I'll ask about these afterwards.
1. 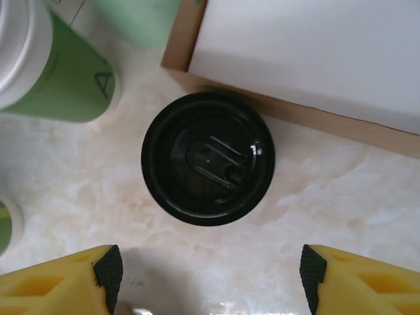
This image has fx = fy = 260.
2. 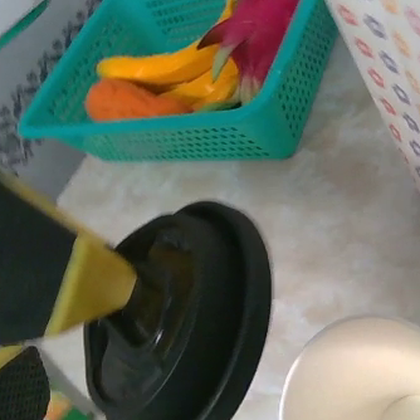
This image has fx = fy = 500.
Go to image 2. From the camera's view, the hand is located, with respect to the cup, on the left.
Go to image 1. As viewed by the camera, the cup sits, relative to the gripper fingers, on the left.
